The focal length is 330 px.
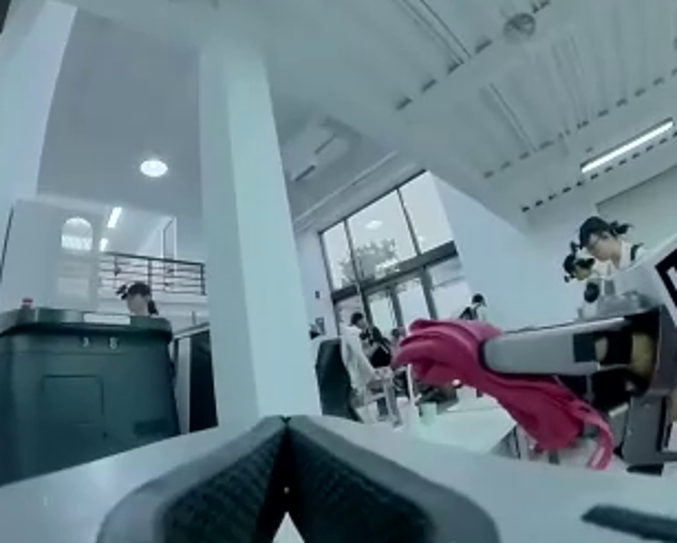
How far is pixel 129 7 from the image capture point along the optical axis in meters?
1.036

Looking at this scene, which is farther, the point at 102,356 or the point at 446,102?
the point at 446,102

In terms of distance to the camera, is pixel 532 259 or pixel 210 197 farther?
pixel 532 259

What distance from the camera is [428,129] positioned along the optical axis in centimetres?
278.4

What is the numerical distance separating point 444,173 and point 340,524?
3459 millimetres

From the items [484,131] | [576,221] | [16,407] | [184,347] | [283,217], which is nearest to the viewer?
[16,407]

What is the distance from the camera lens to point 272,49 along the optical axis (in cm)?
168.6

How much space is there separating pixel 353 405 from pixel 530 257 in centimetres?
439.4

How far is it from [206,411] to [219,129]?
1051mm

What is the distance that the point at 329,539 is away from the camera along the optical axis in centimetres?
8.5

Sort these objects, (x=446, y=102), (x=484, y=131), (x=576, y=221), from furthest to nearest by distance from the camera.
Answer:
1. (x=576, y=221)
2. (x=484, y=131)
3. (x=446, y=102)

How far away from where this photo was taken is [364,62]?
2.011 meters

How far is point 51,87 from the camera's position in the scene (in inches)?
71.30

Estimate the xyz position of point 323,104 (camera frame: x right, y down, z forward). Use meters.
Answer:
(-0.077, -1.103, 2.060)

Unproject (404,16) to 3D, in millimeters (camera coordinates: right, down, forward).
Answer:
(454, -1524, 1723)

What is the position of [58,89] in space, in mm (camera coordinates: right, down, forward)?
(-2350, -1581, 1996)

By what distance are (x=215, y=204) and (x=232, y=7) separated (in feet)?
3.842

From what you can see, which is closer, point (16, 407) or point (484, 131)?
point (16, 407)

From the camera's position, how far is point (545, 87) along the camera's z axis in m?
2.515

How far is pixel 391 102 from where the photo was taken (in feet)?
7.920

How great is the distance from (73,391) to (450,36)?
266.2 centimetres

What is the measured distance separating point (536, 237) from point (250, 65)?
202.57 inches

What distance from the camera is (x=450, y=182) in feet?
11.094
